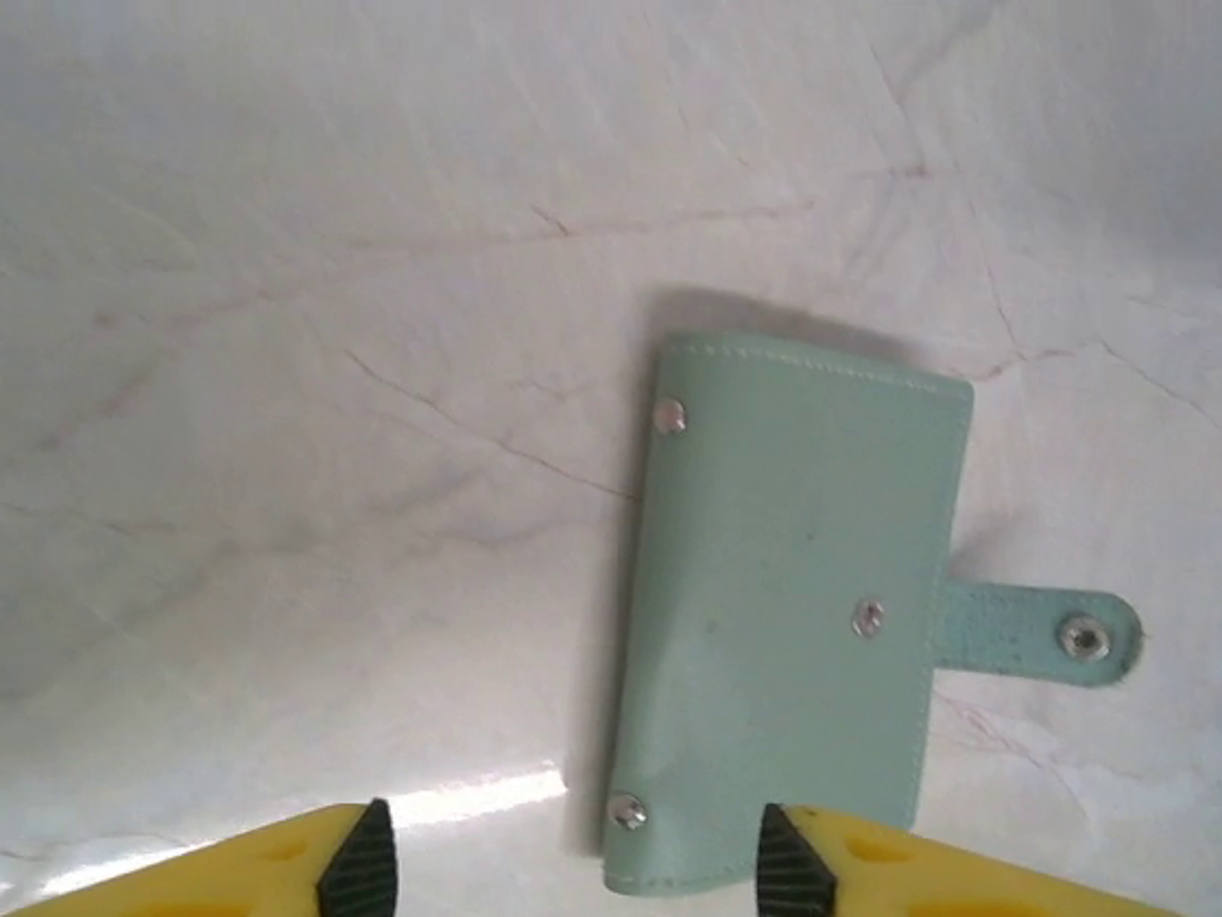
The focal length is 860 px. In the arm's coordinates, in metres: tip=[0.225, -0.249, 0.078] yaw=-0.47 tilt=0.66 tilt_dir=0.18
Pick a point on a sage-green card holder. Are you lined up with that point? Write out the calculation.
Sage-green card holder: at (797, 612)
Where the gripper would land if it went straight down: (385, 713)
Gap right in the image ≈ 0.076 m
Gap up in the image ≈ 0.013 m
Image right, in the arm's axes = (cos(yaw), sin(yaw)) = (cos(-0.47), sin(-0.47)) = (0.892, -0.453)
Image up, in the arm's axes = (-sin(yaw), cos(yaw)) = (0.453, 0.892)
Move = gap right · image right + gap up · image up = 0.076 · (0.892, -0.453) + 0.013 · (0.453, 0.892) = (0.074, -0.023) m
New position = tip + move = (0.225, -0.249) + (0.074, -0.023) = (0.299, -0.272) m
Length of the move = √(0.074² + (-0.023)²) = 0.077 m
Lined up (within 0.02 m)? 0.077 ≥ 0.02, so no
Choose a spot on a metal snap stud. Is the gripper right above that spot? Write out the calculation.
Metal snap stud: at (1085, 638)
Where the gripper would land if it went straight down: (385, 713)
Gap right in the image ≈ 0.142 m
Gap up in the image ≈ 0.004 m
Image right, in the arm's axes = (cos(yaw), sin(yaw)) = (cos(-0.47), sin(-0.47)) = (0.892, -0.453)
Image up, in the arm's axes = (-sin(yaw), cos(yaw)) = (0.453, 0.892)
Move = gap right · image right + gap up · image up = 0.142 · (0.892, -0.453) + 0.004 · (0.453, 0.892) = (0.128, -0.061) m
New position = tip + move = (0.225, -0.249) + (0.128, -0.061) = (0.353, -0.310) m
Length of the move = √(0.128² + (-0.061)²) = 0.142 m
Lined up (within 0.02 m)? 0.142 ≥ 0.02, so no
